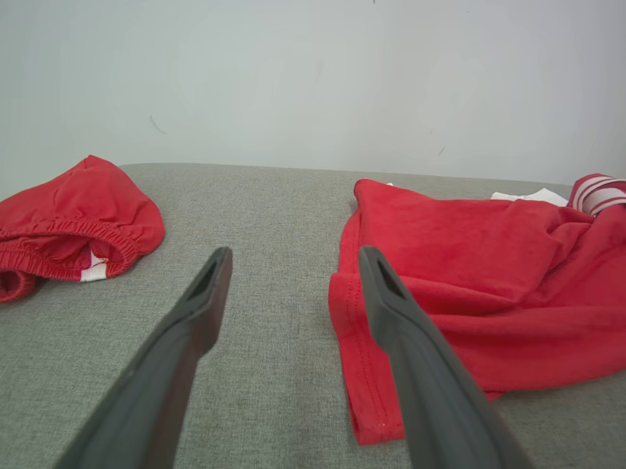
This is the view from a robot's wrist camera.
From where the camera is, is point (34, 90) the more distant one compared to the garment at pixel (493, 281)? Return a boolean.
true
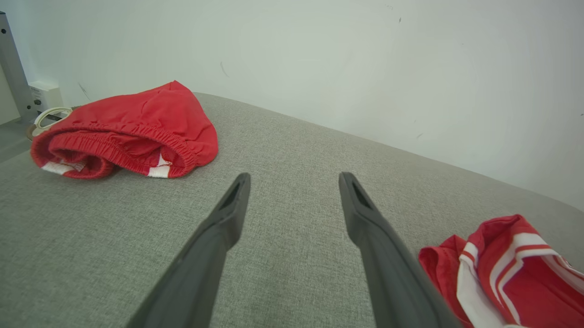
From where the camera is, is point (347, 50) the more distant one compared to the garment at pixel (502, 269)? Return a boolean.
true
